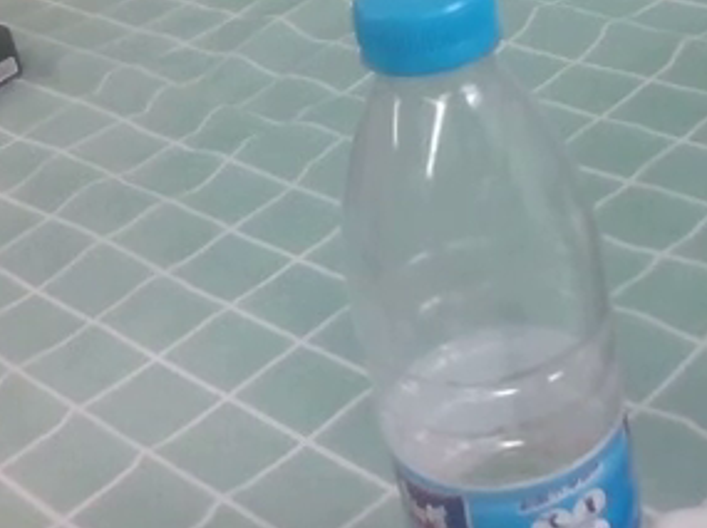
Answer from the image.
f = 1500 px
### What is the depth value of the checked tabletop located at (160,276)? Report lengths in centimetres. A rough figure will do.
Somewhere near 71 cm.

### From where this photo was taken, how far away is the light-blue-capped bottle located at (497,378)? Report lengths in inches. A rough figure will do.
Somewhere near 14 in.

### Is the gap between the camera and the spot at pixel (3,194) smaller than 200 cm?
yes

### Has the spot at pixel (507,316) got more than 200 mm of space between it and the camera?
yes

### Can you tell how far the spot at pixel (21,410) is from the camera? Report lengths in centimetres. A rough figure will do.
Roughly 65 cm from the viewpoint.

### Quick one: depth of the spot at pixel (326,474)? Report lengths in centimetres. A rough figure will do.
57 cm from the camera.

